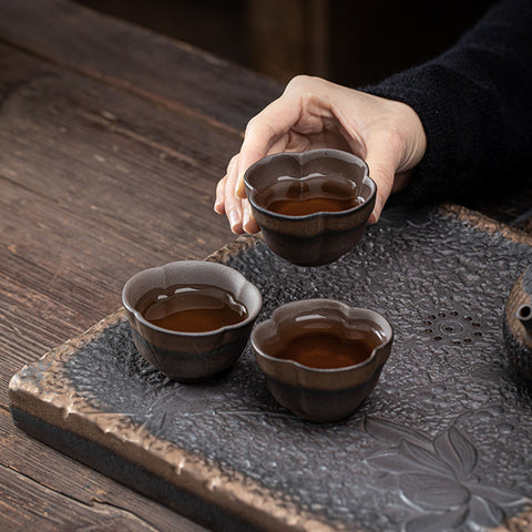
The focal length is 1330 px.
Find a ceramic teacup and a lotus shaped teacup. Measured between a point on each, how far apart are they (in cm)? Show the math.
Ceramic teacup: pixel (188, 344), depth: about 67.4 cm
Lotus shaped teacup: pixel (321, 356), depth: about 67.9 cm
Difference across the image: about 6.8 cm
Depth difference = 67.9 - 67.4 = 0.5 cm
Distance = sqrt(difference across the image^2 + depth difference^2) = sqrt(6.8^2 + 0.5^2) = 6.8 cm
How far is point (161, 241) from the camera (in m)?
0.87
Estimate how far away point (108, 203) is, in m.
0.91
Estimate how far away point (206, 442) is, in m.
0.67
